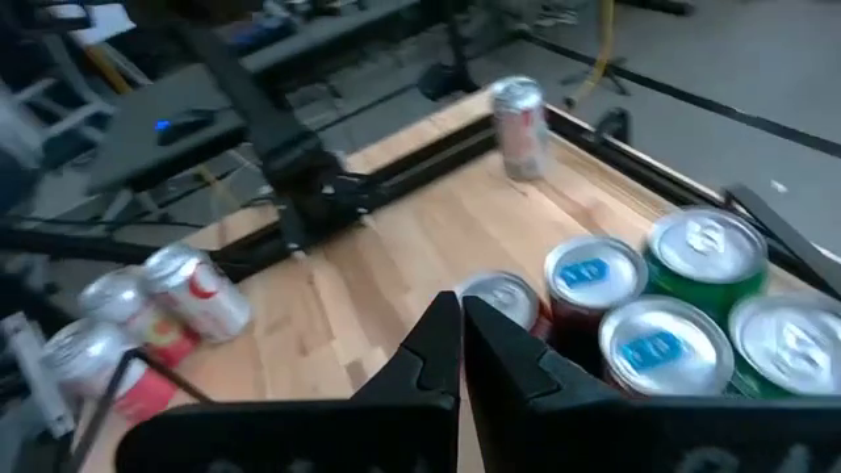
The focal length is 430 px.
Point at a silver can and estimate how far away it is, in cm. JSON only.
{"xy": [515, 91], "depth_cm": 52.2}
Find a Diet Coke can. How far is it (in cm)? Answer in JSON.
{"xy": [114, 301], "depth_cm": 44.6}
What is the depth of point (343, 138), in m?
2.789
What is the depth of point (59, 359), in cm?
39.9
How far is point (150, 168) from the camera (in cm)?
86.3
